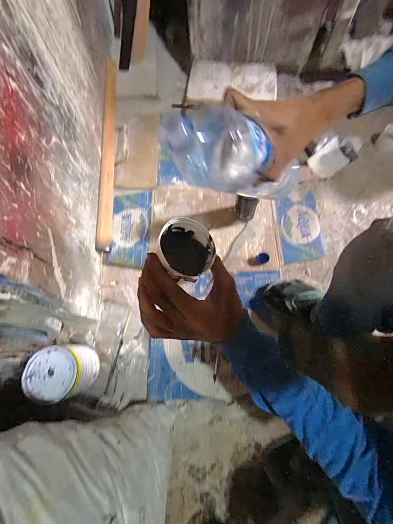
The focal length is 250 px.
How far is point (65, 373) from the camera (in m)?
0.493
